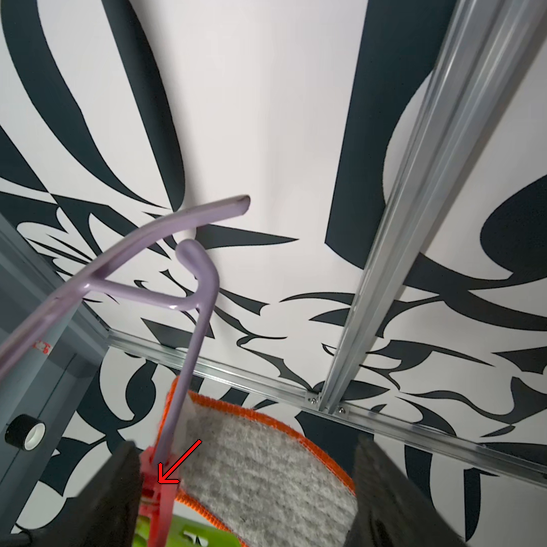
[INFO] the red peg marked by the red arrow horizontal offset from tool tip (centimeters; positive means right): -2.3
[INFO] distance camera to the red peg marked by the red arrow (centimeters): 8.2
